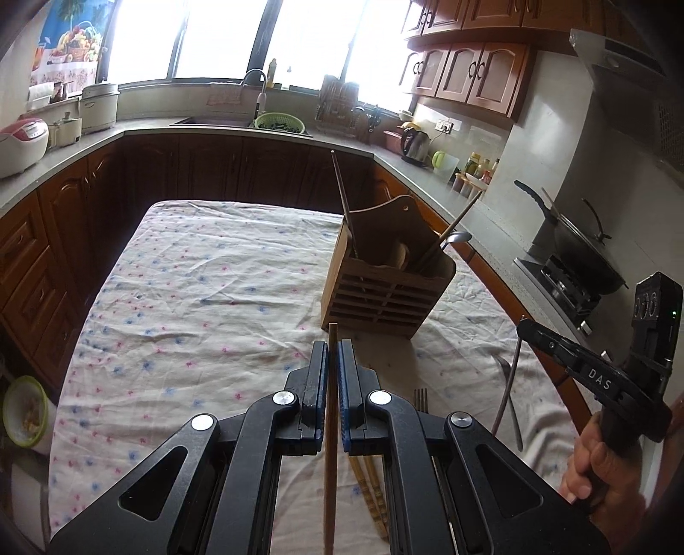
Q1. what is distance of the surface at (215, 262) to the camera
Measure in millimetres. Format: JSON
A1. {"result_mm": 403}

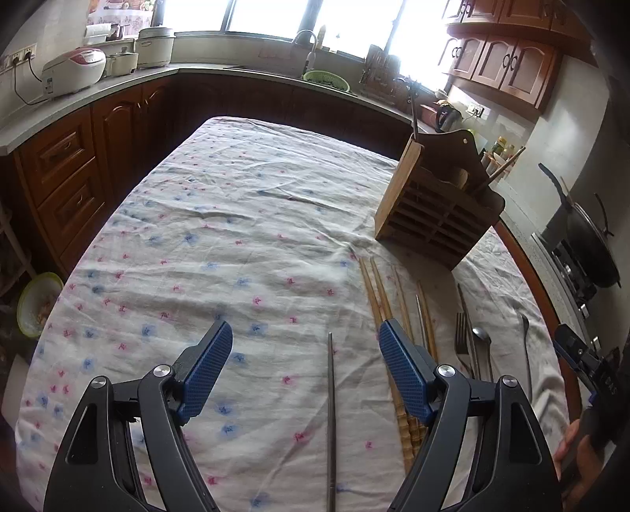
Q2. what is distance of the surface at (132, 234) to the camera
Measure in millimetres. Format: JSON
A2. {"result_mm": 214}

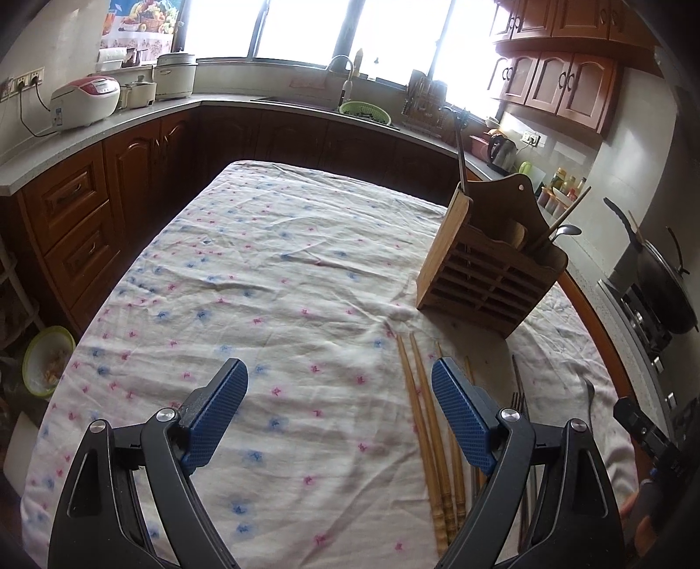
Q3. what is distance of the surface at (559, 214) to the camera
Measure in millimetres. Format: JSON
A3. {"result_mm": 875}

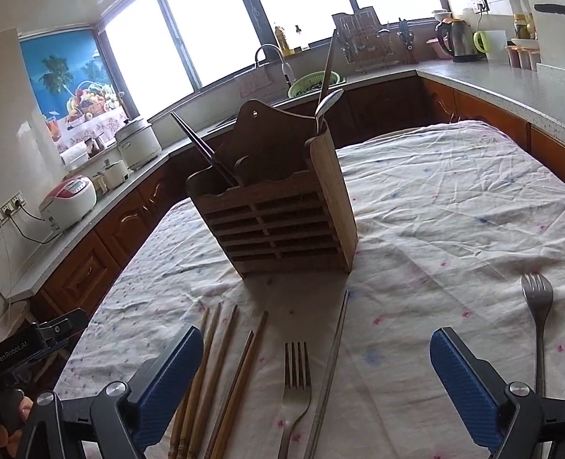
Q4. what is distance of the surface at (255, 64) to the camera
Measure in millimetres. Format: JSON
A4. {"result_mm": 1716}

